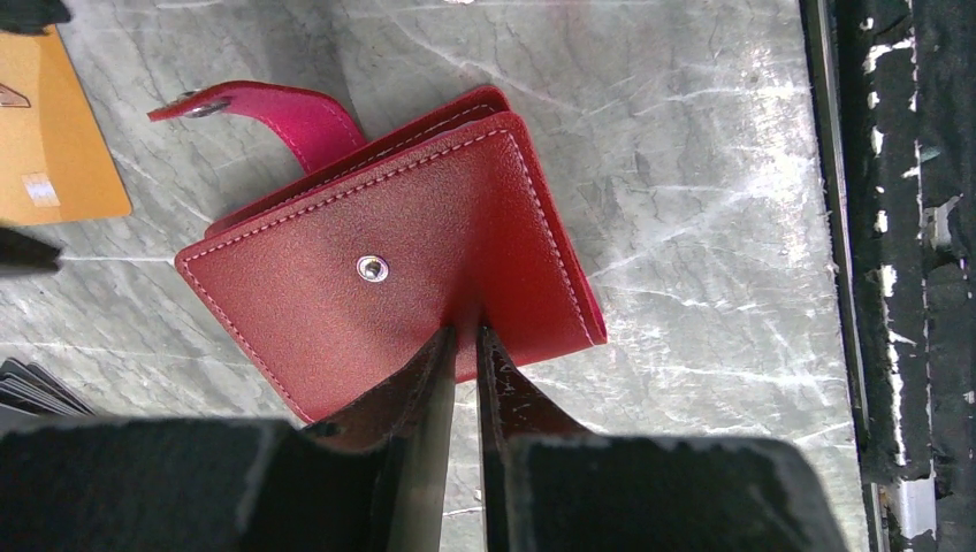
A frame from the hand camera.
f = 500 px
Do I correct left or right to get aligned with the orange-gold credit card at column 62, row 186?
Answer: left
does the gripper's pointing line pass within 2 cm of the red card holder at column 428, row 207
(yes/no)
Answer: no
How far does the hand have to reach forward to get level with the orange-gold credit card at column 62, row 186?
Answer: 39 mm
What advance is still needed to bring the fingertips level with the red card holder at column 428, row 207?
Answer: 12 mm
